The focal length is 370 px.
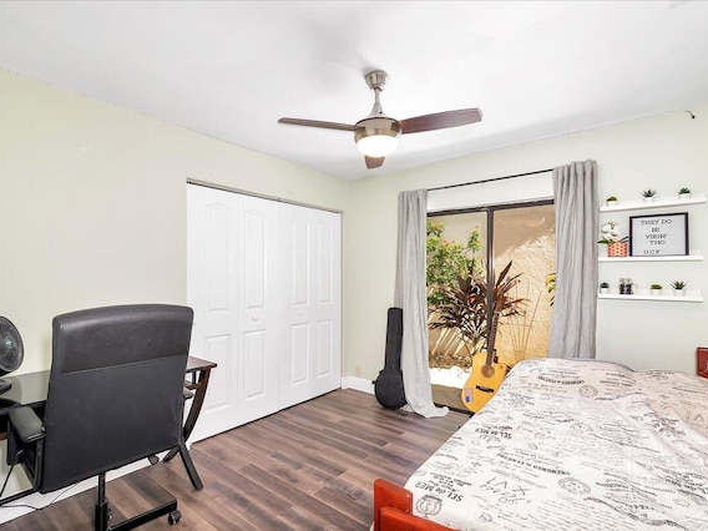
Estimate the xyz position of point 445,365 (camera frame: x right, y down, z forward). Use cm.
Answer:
(100, 109, 395)

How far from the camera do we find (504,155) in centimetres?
335

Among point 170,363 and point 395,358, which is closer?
point 170,363

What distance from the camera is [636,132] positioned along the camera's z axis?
2700 mm

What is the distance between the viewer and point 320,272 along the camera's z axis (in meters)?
4.18

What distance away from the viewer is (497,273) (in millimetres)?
3548

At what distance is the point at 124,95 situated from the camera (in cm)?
244

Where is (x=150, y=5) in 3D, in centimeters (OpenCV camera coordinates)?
(-88, -113, 162)

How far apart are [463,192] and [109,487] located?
3.66 meters

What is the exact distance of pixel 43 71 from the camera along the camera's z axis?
7.17 feet

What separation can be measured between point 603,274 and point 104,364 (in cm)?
330

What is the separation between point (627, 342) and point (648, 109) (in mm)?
1698

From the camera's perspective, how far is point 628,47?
1853mm

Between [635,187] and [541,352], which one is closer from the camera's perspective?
[635,187]

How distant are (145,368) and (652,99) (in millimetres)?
3435

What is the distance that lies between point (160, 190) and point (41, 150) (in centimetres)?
70

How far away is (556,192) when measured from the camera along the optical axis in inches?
117

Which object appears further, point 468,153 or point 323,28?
point 468,153

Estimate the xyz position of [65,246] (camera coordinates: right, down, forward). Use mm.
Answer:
(-1813, -121, 2369)

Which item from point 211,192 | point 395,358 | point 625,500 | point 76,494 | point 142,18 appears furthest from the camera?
point 395,358

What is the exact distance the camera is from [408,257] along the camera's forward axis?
3792mm

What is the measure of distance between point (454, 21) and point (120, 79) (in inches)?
76.9

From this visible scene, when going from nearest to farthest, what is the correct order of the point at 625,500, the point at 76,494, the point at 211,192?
the point at 625,500 → the point at 76,494 → the point at 211,192
